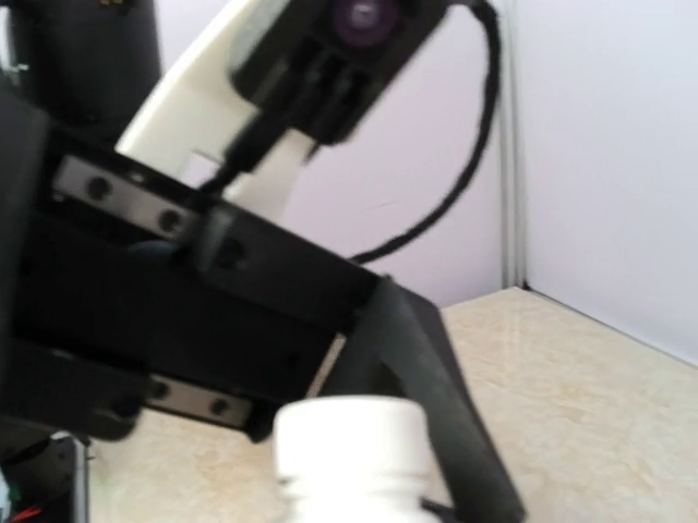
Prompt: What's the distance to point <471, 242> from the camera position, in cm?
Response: 95.0 centimetres

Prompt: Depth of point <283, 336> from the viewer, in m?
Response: 0.155 metres

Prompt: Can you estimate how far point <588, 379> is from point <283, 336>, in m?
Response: 0.592 metres

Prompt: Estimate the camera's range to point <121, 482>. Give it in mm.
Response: 546 millimetres

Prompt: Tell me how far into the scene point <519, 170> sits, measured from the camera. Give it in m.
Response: 0.916 metres

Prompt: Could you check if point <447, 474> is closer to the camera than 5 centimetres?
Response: nope

